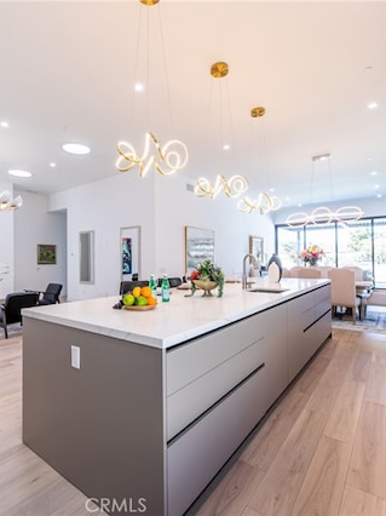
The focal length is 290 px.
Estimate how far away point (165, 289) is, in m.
2.510
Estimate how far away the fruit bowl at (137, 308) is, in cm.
198.0
